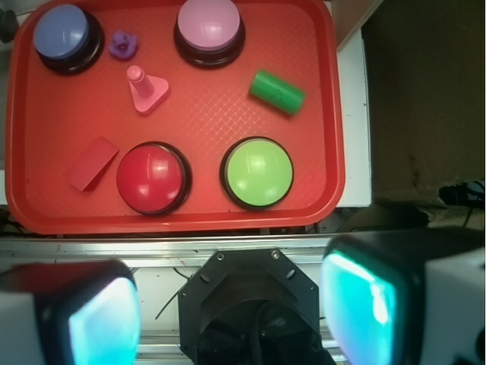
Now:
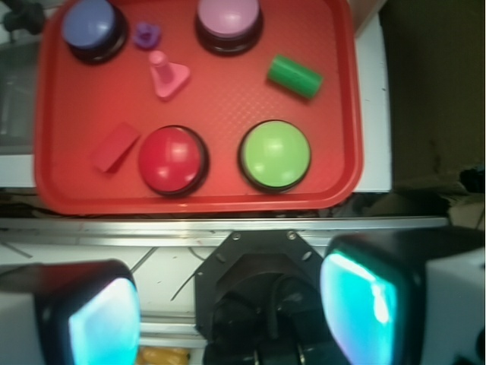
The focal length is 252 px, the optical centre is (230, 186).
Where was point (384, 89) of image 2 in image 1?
[365, 104]
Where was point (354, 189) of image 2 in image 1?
[336, 204]
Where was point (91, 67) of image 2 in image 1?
[65, 78]
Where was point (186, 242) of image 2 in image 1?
[169, 262]
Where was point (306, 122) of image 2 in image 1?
[289, 137]
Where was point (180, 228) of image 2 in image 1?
[162, 248]
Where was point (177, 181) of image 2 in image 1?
[158, 199]
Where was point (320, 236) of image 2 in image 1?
[304, 254]
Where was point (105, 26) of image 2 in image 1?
[79, 35]
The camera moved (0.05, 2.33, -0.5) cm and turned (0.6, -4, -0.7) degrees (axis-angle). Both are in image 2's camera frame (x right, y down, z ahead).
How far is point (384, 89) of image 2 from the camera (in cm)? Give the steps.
Same point in image 1: (365, 104)
Lens distortion: too large to triangulate
Depth by eye ≈ 31.1 cm
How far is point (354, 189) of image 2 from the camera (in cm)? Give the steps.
Same point in image 1: (336, 204)
Lens distortion: small
With the camera's turn undone = (336, 204) rotated by (-0.6, 4, 0.7) degrees = (357, 209)
Parallax in y = 209 - 189 = 20 px
Pixels from centre = 209 - 186 = 23 px
Depth = (focal length · move down - pixels from centre · move ahead) / parallax = (252 · 2.33 - 23 · (-0.5)) / 20 = (587.16 - (-11.5)) / 20 = 598.66 / 20 = 29.9 cm
